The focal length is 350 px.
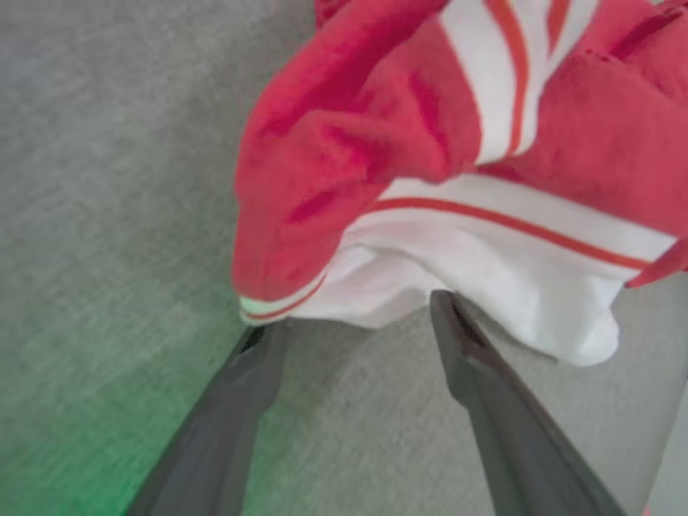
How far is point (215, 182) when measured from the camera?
0.103 m

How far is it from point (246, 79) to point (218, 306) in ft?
0.226

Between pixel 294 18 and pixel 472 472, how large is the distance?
0.560 feet

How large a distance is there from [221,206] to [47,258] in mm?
43

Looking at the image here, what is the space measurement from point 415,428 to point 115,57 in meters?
0.144

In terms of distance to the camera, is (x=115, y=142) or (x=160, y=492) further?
(x=115, y=142)

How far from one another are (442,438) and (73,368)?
113 mm

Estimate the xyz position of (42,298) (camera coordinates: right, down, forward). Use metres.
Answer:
(-0.073, 0.010, 0.087)

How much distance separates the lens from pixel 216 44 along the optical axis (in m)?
0.105

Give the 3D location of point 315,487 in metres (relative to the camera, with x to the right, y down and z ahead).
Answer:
(-0.008, 0.068, 0.106)

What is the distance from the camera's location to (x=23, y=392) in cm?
8.3

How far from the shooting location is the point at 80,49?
9.3 cm

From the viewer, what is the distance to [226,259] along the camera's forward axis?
10.3 cm

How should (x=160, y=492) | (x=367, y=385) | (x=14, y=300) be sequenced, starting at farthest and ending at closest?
1. (x=367, y=385)
2. (x=14, y=300)
3. (x=160, y=492)

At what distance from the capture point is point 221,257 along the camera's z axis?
10.2cm

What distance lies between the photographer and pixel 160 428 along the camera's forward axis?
0.306ft

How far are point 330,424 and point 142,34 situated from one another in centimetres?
12.6

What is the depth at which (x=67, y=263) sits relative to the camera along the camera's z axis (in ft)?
0.296

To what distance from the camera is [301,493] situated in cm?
10.5

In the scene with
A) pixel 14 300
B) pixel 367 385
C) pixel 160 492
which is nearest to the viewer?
pixel 160 492

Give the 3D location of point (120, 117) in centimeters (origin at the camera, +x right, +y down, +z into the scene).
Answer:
(-6.1, -3.8, 9.6)

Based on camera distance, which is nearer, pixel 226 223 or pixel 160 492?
pixel 160 492
